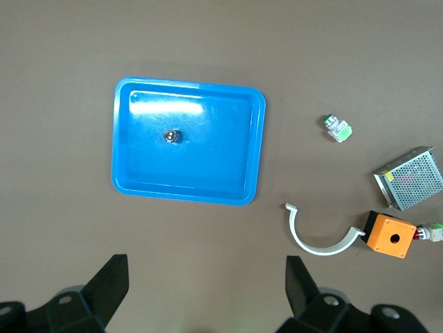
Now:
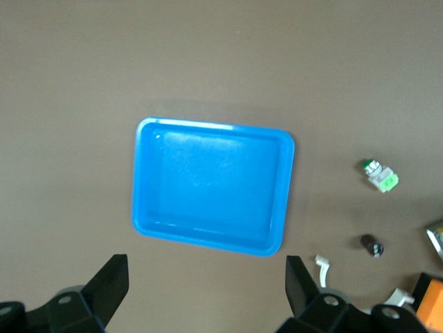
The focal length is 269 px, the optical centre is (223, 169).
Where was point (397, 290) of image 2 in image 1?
[352, 227]
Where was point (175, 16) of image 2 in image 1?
out of view
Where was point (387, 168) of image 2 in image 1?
[343, 121]
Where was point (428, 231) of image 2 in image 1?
[375, 175]
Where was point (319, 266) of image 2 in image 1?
[289, 211]
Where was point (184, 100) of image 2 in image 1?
[161, 62]
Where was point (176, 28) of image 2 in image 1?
out of view
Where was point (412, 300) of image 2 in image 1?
[363, 234]
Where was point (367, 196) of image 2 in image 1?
[327, 147]
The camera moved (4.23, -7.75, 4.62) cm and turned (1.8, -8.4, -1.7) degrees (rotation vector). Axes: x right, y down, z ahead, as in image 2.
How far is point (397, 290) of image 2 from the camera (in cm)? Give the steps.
Match in image 1: (352, 227)
Lens distortion: small
With the camera's turn undone = (352, 227) rotated by (-1.8, 8.4, 1.7) degrees = (404, 246)
Parallax in y = 246 − 290 = -44 px
Pixels from centre = 246 − 169 = 77 px
Depth = (focal length × move down − pixels from centre × move ahead) ÷ parallax = (269 × (-7.75) − 77 × 4.62) ÷ (-44) = (-2084.75 − 355.74) ÷ (-44) = -2440.49 ÷ (-44) = 55.5 cm
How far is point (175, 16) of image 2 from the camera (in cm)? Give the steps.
Match in image 1: out of view, so can't triangulate
Depth ≈ 55.7 cm
